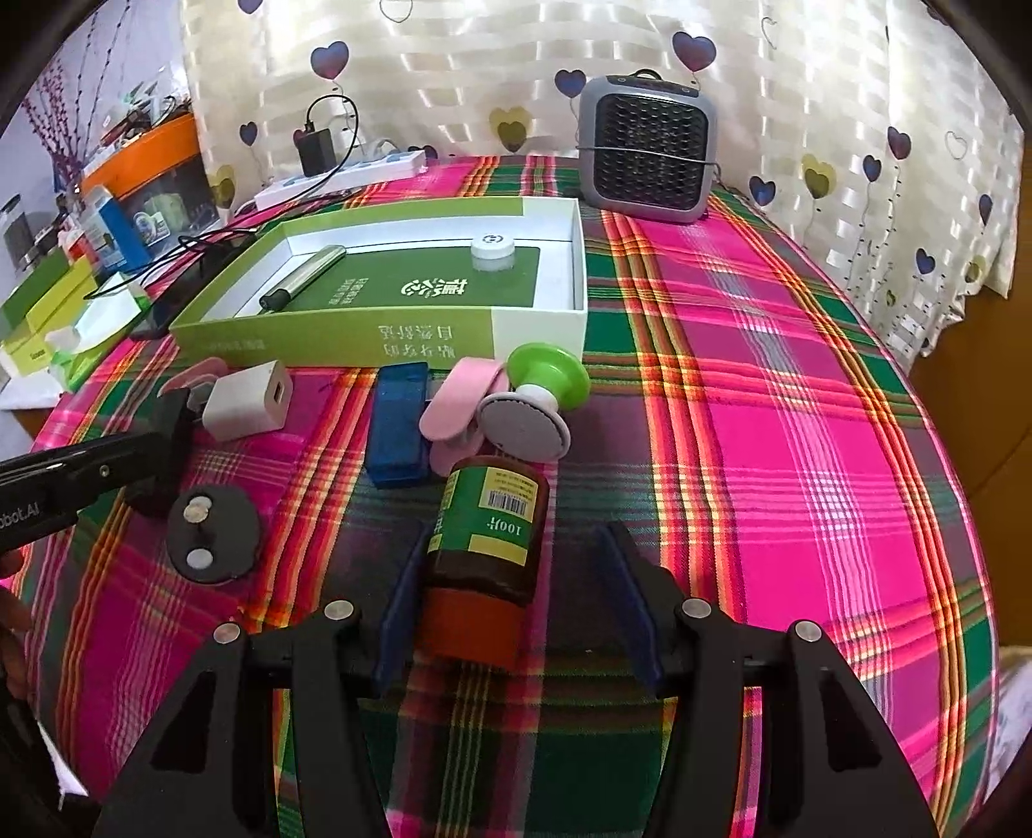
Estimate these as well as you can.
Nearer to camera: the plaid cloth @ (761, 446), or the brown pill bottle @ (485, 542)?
brown pill bottle

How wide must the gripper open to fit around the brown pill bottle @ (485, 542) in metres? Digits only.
0.030

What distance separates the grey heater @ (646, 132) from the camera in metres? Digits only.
0.237

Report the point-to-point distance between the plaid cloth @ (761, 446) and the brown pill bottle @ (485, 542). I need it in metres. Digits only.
0.125

